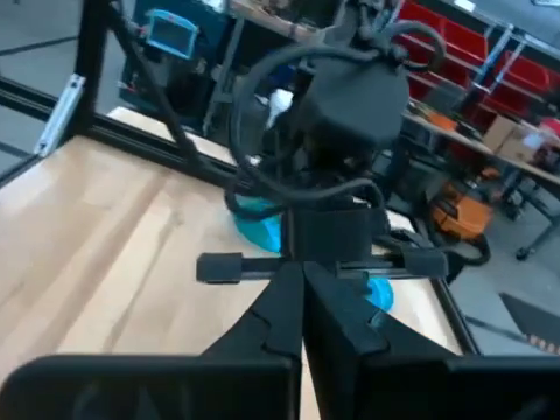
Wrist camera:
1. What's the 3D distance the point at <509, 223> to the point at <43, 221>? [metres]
4.957 metres
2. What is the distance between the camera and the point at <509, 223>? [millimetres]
4461 millimetres
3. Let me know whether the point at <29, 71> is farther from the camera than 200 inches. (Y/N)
N
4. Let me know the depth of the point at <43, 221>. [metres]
0.473 metres
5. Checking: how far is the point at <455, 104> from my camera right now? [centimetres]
365.9 centimetres
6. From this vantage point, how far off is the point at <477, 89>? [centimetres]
419.7 centimetres
